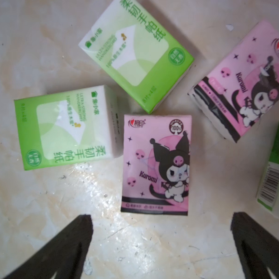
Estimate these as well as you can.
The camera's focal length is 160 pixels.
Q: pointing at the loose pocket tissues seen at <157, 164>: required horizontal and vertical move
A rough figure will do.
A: 2 millimetres left, then 18 millimetres up.
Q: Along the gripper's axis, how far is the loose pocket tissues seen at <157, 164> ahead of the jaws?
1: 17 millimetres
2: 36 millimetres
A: 2
